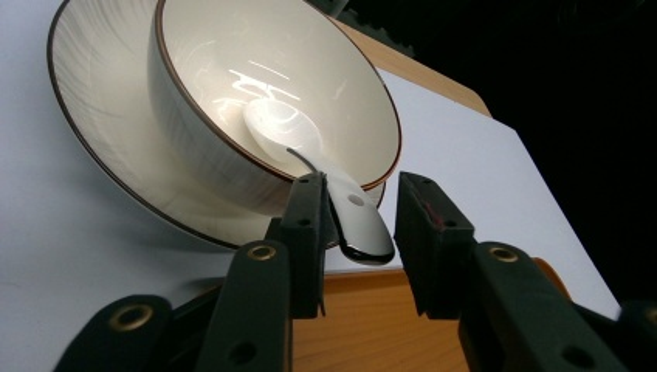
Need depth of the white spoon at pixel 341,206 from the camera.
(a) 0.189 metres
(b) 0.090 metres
(b) 0.090 metres
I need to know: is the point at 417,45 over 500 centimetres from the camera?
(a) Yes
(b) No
(b) No
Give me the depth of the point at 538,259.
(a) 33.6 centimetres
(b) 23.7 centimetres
(a) 33.6 centimetres
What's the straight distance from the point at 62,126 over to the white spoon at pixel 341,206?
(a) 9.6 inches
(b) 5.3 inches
(b) 5.3 inches
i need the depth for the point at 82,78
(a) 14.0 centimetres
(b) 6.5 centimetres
(a) 14.0 centimetres
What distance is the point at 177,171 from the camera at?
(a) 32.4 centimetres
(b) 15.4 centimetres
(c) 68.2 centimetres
(b) 15.4 centimetres
